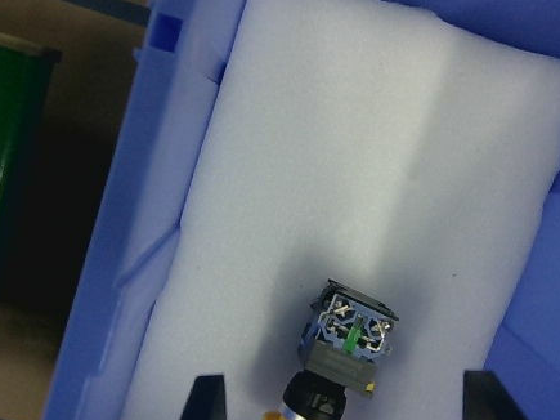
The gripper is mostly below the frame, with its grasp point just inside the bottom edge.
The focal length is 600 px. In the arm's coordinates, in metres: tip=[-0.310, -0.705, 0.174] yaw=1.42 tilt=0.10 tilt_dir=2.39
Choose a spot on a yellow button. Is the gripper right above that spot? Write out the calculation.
Yellow button: pixel (341, 372)
Going straight down, the gripper lands at: (307, 291)
Offset right in the picture ≈ 0.013 m
Offset up in the picture ≈ -0.031 m
Picture right, in the arm's axes = (cos(yaw), sin(yaw)) = (cos(1.42), sin(1.42)) = (0.150, 0.989)
Picture up, in the arm's axes = (-sin(yaw), cos(yaw)) = (-0.989, 0.150)
Move = offset right · picture right + offset up · picture up = 0.013 · (0.150, 0.989) + (-0.031) · (-0.989, 0.150) = (0.033, 0.008) m
Target = tip + move = (-0.310, -0.705) + (0.033, 0.008) = (-0.277, -0.697) m
Length of the move = √(0.033² + 0.008²) = 0.034 m
Lined up (within 0.02 m)? 0.034 ≥ 0.02, so no
